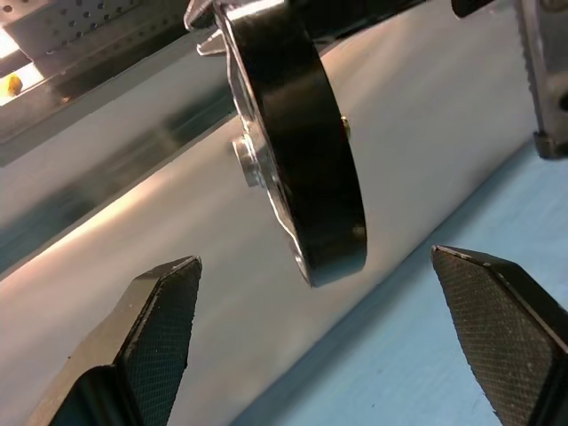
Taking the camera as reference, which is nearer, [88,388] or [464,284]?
[88,388]

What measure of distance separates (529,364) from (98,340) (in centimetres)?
8.2

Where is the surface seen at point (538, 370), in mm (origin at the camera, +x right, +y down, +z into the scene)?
(46, 29, 64)

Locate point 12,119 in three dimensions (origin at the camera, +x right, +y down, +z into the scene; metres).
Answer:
(-0.301, -0.106, 0.376)

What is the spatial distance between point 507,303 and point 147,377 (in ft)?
0.244

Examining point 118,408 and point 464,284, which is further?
point 464,284

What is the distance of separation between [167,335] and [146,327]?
0.011 m

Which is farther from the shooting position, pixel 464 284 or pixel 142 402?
pixel 464 284

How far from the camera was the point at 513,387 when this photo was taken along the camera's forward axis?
7.2 centimetres

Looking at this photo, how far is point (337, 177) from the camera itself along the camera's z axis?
8.7 centimetres

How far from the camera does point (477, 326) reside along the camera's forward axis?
85mm

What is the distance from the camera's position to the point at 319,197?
0.288 feet

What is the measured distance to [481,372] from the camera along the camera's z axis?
8.4cm

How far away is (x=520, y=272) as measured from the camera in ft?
0.253

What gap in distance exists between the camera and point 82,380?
0.058 meters

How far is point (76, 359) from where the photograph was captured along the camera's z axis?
63 millimetres

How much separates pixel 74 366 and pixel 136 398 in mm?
12

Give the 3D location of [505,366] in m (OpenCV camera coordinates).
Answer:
(0.047, 0.032, 0.074)

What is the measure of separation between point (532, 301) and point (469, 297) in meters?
0.020

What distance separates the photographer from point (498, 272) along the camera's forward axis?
7.7cm

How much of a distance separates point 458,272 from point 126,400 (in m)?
0.083
